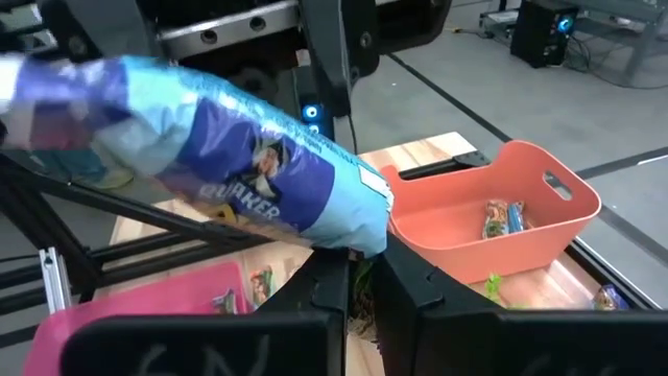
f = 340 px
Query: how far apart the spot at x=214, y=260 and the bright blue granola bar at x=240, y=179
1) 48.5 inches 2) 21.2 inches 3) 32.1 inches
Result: 2
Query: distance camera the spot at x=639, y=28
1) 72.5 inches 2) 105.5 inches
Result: 2
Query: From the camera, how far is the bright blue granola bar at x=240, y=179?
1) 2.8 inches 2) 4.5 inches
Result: 1
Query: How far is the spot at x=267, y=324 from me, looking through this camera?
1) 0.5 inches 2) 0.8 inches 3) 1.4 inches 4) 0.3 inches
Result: 3
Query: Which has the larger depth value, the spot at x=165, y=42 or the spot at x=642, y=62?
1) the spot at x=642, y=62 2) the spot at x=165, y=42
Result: 1
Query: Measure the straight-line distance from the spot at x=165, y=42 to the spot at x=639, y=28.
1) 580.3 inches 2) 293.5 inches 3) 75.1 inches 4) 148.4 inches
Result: 4
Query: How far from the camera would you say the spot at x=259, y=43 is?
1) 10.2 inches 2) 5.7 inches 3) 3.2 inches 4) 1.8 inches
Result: 2
